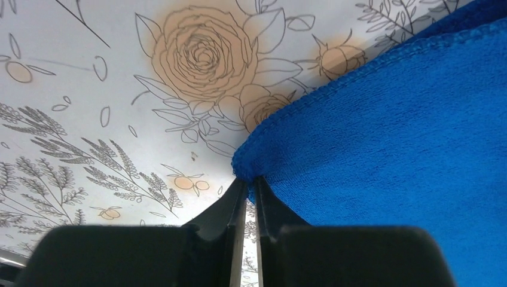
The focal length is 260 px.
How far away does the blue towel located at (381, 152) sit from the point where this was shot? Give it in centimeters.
That's 13.5 centimetres.
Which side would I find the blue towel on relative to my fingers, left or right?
Right, no doubt.
